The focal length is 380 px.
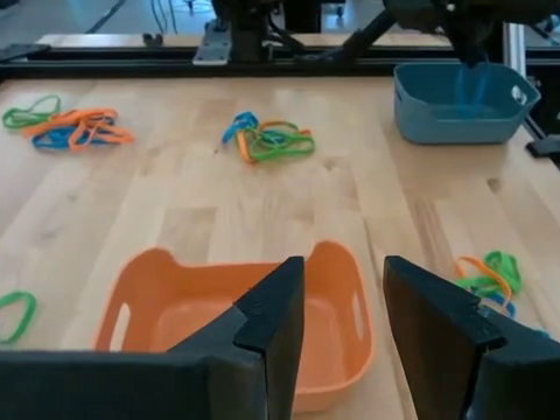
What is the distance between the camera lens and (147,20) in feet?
10.739

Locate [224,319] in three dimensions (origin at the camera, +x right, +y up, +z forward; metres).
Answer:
(-0.010, -0.020, 0.070)

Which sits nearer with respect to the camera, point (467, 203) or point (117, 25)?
point (467, 203)

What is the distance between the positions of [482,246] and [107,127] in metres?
0.433

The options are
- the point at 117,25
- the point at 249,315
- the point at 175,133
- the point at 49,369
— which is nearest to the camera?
the point at 49,369

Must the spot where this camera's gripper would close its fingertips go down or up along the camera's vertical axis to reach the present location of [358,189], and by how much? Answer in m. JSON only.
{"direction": "up", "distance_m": 0.041}

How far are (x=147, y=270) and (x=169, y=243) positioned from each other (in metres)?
0.084

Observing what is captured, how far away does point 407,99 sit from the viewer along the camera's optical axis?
1.335ft

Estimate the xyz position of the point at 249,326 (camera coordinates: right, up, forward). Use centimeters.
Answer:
(-0.5, -2.0, 6.7)

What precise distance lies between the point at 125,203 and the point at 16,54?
405mm

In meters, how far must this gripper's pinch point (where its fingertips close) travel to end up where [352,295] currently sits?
0.148

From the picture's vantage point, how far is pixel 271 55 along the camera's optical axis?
0.582m

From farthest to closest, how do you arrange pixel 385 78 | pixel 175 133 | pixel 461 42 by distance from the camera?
pixel 385 78, pixel 175 133, pixel 461 42

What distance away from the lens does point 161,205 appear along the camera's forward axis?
0.379 meters

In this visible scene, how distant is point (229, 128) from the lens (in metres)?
0.440

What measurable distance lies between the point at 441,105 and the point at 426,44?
210 mm

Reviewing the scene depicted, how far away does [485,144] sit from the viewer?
0.434 meters

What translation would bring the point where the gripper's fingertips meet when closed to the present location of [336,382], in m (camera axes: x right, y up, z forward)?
(0.018, -0.092, 0.135)

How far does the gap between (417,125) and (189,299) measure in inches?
11.95

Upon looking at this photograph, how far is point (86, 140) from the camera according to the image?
45.1 centimetres

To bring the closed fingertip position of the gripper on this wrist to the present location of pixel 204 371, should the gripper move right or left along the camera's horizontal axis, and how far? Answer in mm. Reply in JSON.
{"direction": "left", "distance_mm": 26}

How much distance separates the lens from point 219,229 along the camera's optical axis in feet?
1.158

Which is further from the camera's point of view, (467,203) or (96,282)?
(467,203)

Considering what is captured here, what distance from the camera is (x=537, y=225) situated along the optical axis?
0.338m

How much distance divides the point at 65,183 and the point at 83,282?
14.2cm

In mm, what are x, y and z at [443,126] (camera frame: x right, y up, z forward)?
(183, 93, 409)

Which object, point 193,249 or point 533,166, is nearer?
point 193,249
